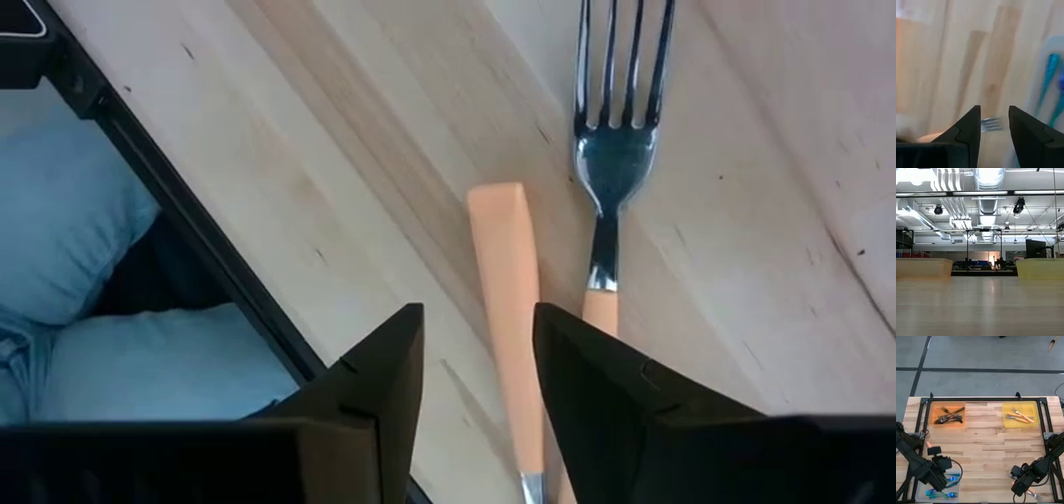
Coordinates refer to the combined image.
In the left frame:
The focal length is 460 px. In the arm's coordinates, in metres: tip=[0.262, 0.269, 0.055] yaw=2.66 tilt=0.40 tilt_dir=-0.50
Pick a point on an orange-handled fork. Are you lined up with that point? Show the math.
Orange-handled fork: pixel (604, 210)
Where the gripper would land: (536, 261)
Error right in the image ≈ 0.018 m
Error up in the image ≈ 0.019 m
Image right, in the arm's axes = (cos(yaw), sin(yaw)) = (cos(2.66), sin(2.66)) = (-0.886, 0.463)
Image up, in the arm's axes = (-sin(yaw), cos(yaw)) = (-0.463, -0.886)
Move = error right × image right + error up × image up = 0.018 × (-0.886, 0.463) + 0.019 × (-0.463, -0.886) = (-0.025, -0.008) m
Target = tip + move = (0.262, 0.269) + (-0.025, -0.008) = (0.237, 0.261) m
Distance to move = √((-0.025)² + (-0.008)²) = 0.026 m
Lined up (within 0.02 m)? 0.026 ≥ 0.02, so no
